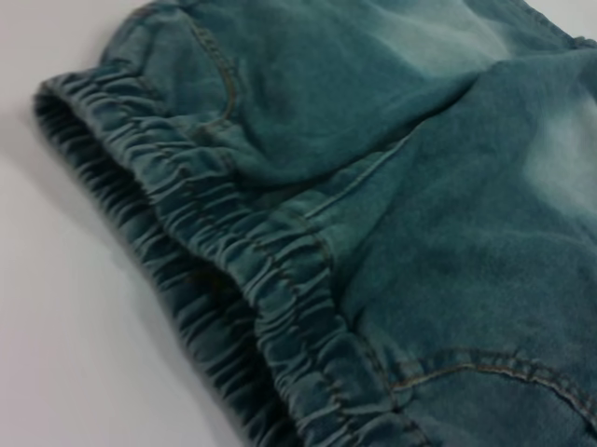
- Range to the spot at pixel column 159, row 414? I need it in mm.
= 209
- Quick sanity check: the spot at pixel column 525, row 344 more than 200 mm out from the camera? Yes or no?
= Yes
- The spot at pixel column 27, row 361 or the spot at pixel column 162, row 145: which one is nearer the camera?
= spot at pixel column 27, row 361
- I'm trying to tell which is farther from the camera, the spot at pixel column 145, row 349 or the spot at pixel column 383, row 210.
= spot at pixel column 383, row 210
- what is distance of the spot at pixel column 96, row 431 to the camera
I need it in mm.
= 198
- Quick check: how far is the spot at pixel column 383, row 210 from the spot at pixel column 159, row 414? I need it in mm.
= 148
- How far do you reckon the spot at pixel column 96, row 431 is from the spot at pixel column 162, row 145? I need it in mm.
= 114
